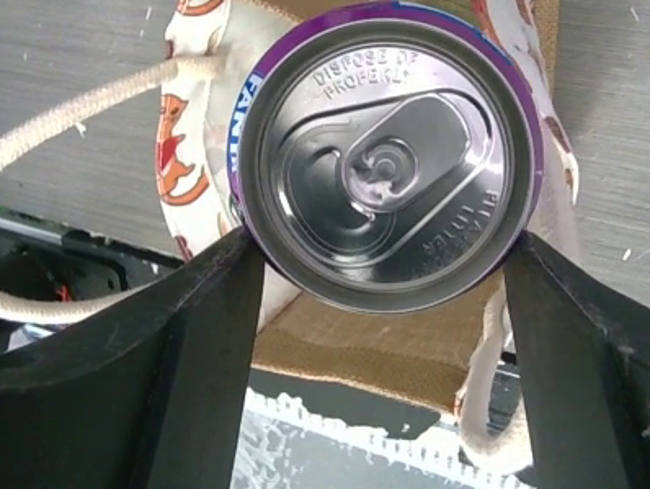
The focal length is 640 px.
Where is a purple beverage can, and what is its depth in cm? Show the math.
Pixel: (386, 144)
Endpoints: (229, 157), (543, 157)
Size in pixels = 543 − 229 = 314 px
Real size ≈ 6.1 cm
Depth = focal length × real size / size in pixels = 640 × 6.1 / 314 = 12.4 cm
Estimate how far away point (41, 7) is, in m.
0.48
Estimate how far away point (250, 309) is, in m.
0.13
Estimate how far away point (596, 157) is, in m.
0.38
